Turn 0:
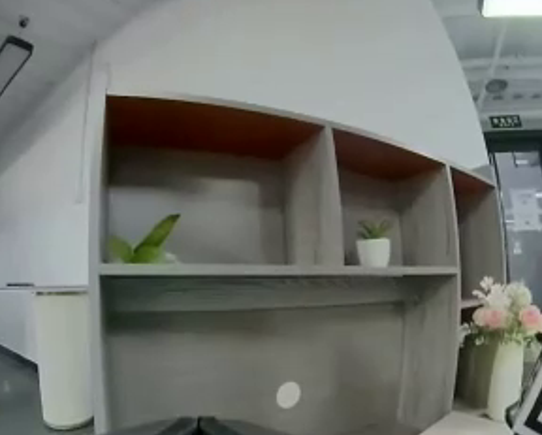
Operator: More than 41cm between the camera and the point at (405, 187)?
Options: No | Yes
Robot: Yes
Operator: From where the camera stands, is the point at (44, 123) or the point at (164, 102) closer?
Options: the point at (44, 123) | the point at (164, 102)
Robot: the point at (164, 102)
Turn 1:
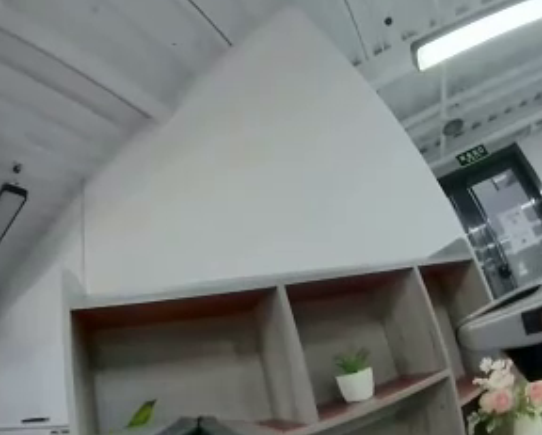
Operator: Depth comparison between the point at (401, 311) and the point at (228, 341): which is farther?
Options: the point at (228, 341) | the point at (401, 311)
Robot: the point at (401, 311)
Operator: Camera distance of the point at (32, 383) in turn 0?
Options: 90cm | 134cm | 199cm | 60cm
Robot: 134cm
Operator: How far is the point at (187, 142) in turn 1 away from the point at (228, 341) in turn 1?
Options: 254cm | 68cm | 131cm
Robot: 131cm
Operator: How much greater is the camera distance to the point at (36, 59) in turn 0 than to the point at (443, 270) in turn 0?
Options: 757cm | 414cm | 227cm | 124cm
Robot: 124cm
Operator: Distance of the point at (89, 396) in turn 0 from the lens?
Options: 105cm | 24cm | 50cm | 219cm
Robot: 105cm
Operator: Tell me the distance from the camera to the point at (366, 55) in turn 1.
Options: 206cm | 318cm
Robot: 206cm
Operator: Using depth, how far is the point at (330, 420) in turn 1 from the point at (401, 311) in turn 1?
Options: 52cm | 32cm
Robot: 32cm
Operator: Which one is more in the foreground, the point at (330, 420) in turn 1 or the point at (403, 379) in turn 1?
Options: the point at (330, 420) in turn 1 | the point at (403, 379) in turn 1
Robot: the point at (330, 420) in turn 1
